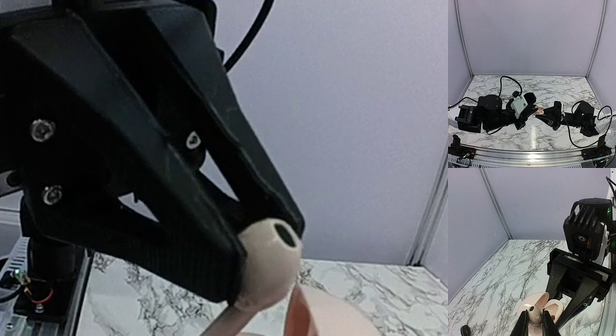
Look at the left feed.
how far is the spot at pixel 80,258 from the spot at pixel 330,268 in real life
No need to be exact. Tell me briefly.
I'd say 457 mm.
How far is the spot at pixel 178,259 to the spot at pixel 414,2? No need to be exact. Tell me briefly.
Roughly 852 mm.
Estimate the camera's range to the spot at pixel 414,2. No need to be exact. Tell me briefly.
The depth is 731 mm.
